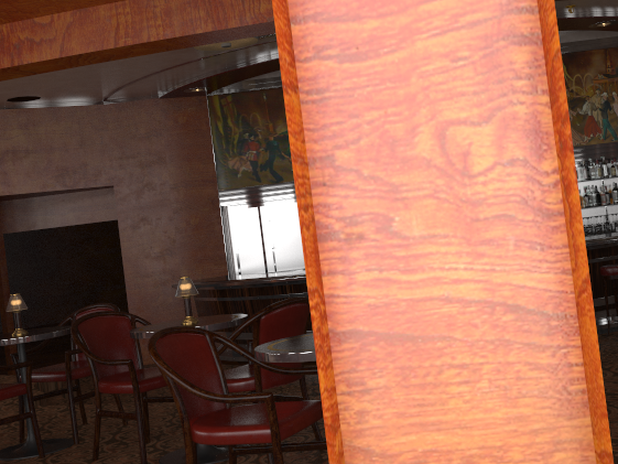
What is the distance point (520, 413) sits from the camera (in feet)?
5.37

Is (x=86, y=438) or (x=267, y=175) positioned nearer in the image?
(x=86, y=438)

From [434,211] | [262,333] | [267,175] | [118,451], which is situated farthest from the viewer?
[267,175]

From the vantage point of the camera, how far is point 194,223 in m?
13.4

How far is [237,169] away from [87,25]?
9.18 m

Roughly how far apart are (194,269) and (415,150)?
11.8 metres

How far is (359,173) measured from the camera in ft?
5.46

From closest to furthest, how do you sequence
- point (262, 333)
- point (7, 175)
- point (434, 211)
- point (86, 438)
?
point (434, 211)
point (262, 333)
point (86, 438)
point (7, 175)

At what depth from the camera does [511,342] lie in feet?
5.37

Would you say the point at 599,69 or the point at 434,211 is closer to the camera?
the point at 434,211

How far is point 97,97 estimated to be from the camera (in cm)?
1290

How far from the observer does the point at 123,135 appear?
1325cm

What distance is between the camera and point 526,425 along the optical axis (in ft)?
5.36

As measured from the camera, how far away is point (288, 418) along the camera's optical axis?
12.1ft

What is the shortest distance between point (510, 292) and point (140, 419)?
12.8ft

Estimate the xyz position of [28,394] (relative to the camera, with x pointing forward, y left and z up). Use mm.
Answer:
(5812, 1654, -953)

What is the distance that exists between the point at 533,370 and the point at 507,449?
5.5 inches

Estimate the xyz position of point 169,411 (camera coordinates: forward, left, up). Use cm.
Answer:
(688, 98, -125)

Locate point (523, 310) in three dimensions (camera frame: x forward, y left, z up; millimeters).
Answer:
(1632, -360, -131)

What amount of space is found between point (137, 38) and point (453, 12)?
2898 millimetres

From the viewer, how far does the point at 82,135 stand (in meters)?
13.1

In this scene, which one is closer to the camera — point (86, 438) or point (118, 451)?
point (118, 451)

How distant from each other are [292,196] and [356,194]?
11.9 meters
